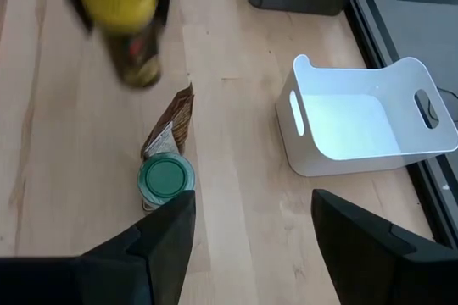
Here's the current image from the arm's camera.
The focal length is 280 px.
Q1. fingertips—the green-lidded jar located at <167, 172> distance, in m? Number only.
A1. 0.122

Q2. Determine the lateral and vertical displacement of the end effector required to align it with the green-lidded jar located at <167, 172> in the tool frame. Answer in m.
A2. left by 0.057, down by 0.035

